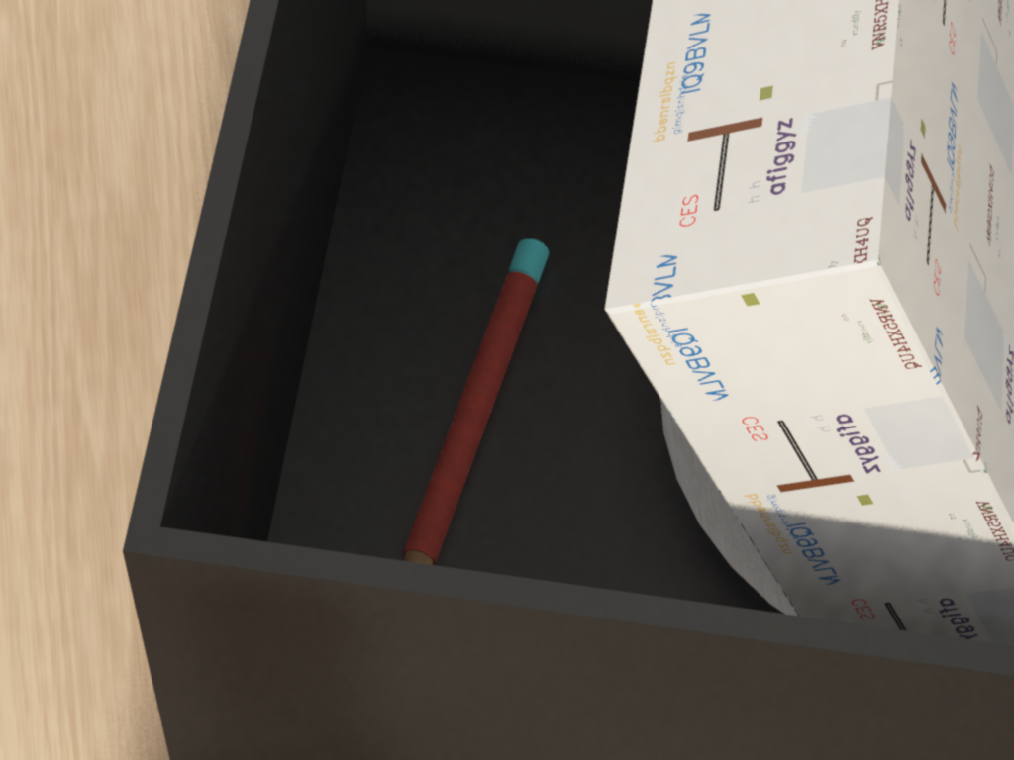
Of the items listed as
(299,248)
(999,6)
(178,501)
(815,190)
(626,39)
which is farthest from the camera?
(626,39)

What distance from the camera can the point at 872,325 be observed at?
1.881 feet

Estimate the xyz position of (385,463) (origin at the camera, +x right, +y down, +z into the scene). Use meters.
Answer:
(-0.034, 0.024, 0.795)

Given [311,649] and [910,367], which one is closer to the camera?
[910,367]

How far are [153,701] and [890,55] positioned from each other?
0.289 metres

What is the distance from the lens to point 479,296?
0.822 m

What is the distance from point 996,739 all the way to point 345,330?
26.8cm

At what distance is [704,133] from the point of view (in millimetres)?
603

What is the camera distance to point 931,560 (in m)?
0.636

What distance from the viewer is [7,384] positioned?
808mm

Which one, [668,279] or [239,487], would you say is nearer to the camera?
[668,279]

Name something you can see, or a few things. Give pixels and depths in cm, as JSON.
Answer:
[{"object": "pen", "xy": [475, 404], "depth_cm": 79.5}]

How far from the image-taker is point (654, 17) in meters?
0.634

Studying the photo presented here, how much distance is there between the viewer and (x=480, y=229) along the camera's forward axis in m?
0.834

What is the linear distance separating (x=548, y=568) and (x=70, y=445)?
14.0 cm

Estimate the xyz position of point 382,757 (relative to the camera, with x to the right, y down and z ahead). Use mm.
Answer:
(-30, 91, 681)

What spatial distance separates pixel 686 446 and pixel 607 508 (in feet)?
0.096

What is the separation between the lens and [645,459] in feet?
2.618
